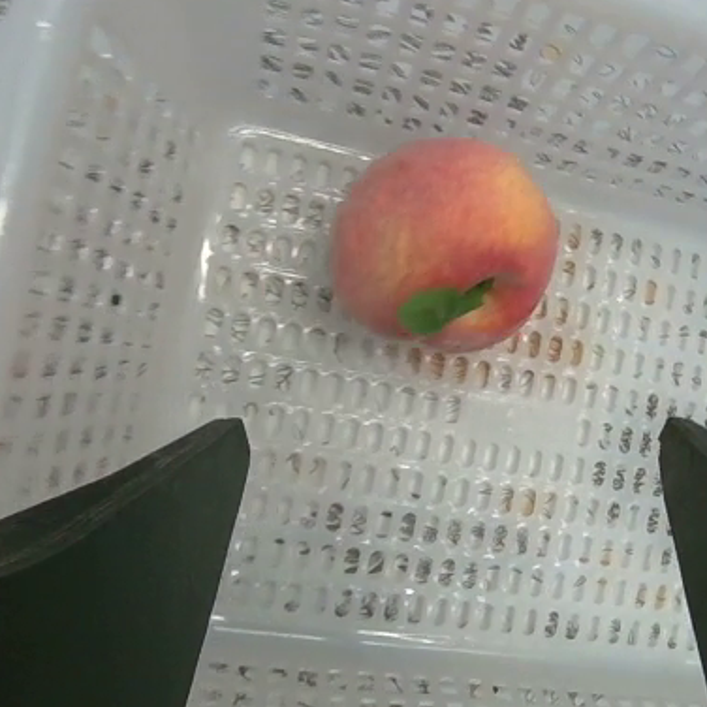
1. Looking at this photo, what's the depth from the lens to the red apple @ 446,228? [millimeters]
~221 mm
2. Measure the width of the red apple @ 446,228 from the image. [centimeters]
~7.0 cm
